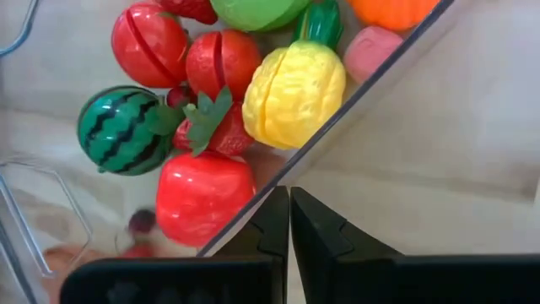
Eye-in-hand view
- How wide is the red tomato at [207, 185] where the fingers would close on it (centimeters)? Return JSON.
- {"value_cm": 4.9}
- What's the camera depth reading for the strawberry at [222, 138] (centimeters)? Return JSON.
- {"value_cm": 16.1}
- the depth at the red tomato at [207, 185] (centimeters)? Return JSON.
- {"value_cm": 15.2}
